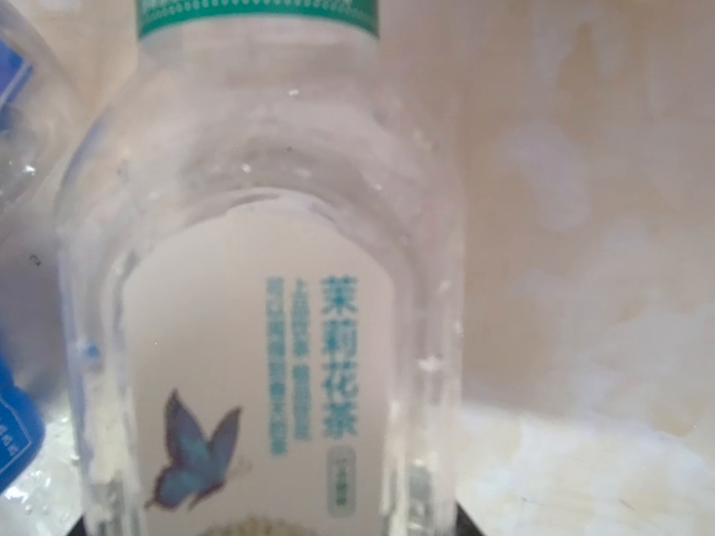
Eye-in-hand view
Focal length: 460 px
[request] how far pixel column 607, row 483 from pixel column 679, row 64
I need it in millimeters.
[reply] It's about 94 millimeters.
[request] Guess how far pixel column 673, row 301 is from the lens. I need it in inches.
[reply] 4.8 inches or so.
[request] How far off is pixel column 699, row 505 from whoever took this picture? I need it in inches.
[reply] I'd estimate 5.3 inches.
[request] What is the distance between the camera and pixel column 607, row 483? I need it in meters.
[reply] Estimated at 0.132 meters.
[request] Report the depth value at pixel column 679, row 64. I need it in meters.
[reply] 0.110 meters from the camera.
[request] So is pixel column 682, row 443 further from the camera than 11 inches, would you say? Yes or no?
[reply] No.
